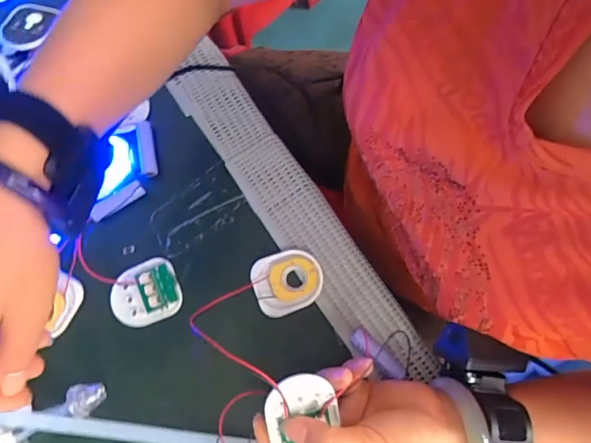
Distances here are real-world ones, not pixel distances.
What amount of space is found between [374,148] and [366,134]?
0.46 inches

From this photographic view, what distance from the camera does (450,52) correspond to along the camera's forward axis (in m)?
0.267

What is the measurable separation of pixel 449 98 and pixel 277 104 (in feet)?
1.316

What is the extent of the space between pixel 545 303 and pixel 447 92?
0.136m

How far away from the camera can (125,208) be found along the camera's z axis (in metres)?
0.410

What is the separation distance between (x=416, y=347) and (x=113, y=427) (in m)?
0.245

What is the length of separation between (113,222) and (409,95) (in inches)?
10.78

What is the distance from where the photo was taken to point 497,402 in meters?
0.315

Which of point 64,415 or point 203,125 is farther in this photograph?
point 203,125

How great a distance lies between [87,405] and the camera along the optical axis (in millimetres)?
362

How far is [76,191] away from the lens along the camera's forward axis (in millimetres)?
255

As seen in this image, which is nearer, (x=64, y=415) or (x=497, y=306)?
(x=497, y=306)

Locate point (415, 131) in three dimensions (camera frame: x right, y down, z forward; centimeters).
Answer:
(7.8, -5.9, 30.0)

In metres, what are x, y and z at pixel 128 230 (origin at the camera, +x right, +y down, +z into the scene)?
(-0.148, 0.008, 0.409)

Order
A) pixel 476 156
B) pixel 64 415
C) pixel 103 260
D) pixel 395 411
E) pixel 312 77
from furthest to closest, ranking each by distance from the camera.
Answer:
1. pixel 312 77
2. pixel 103 260
3. pixel 64 415
4. pixel 395 411
5. pixel 476 156

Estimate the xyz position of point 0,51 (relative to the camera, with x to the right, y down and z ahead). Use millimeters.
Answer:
(-278, -160, 434)

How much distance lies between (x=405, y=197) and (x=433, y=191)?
0.024 meters

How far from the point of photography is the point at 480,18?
24.6cm

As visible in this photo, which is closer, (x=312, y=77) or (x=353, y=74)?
(x=353, y=74)

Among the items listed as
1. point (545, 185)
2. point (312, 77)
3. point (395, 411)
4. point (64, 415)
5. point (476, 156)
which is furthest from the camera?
point (312, 77)

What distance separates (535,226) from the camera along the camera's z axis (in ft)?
0.858

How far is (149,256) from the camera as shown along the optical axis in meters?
0.405

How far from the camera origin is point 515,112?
0.242 metres
